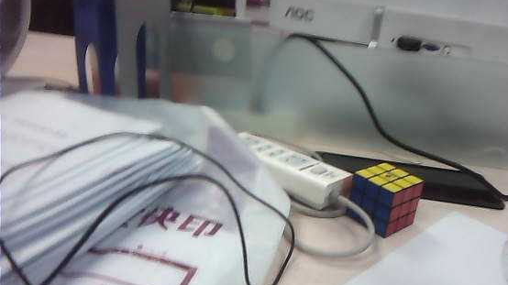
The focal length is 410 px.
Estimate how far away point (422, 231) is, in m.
0.480
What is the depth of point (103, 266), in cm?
32.3
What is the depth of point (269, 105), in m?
0.674
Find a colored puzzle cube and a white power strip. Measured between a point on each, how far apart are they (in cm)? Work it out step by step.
Colored puzzle cube: at (383, 189), depth ≈ 44.3 cm
White power strip: at (310, 180), depth ≈ 47.4 cm
Offset in the image plane ≈ 7.8 cm
Depth offset = 47.4 - 44.3 = 3.1 cm
Straight-line distance = √(offset in the image plane² + depth offset²) = √(7.8² + 3.1²) = 8.4 cm
